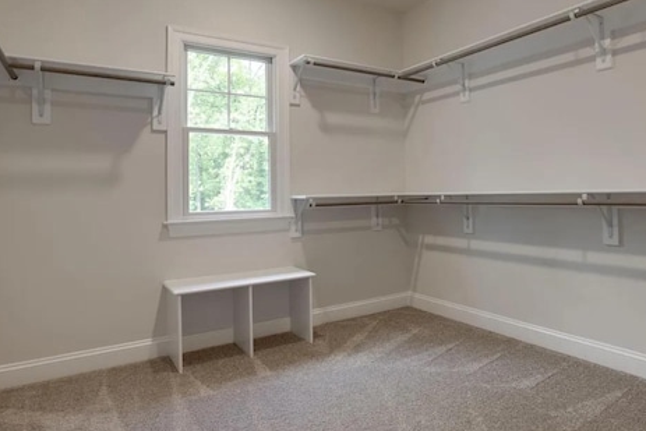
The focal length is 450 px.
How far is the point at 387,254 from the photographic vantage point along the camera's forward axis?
4.22 m

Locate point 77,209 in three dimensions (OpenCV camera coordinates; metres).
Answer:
(-1.55, -0.03, 3.04)

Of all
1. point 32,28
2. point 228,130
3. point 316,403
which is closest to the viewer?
point 316,403

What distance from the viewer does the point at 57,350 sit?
3.01 m

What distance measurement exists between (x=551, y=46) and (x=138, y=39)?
2.80 metres

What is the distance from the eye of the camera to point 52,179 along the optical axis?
9.77ft

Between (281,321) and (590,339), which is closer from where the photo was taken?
(590,339)

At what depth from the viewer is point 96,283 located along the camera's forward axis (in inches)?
122

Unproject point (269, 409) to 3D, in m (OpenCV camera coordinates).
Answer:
(-0.27, 1.02, 2.40)

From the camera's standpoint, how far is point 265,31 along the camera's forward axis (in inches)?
143

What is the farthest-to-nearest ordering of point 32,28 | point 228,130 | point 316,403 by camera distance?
point 228,130 > point 32,28 > point 316,403

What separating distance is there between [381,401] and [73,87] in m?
2.67

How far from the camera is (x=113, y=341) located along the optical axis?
3153mm

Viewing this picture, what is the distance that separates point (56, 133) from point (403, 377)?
2.64 meters

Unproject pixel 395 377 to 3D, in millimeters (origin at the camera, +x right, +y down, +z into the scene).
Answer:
(452, 993, 2716)

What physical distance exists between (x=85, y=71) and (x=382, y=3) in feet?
8.41

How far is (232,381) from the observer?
2.81 metres

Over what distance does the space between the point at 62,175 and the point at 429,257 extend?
2919 millimetres

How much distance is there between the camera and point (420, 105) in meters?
4.11

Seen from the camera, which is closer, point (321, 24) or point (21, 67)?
point (21, 67)

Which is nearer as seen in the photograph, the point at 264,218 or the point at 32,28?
the point at 32,28

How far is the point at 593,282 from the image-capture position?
9.01ft

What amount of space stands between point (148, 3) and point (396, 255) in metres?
2.85
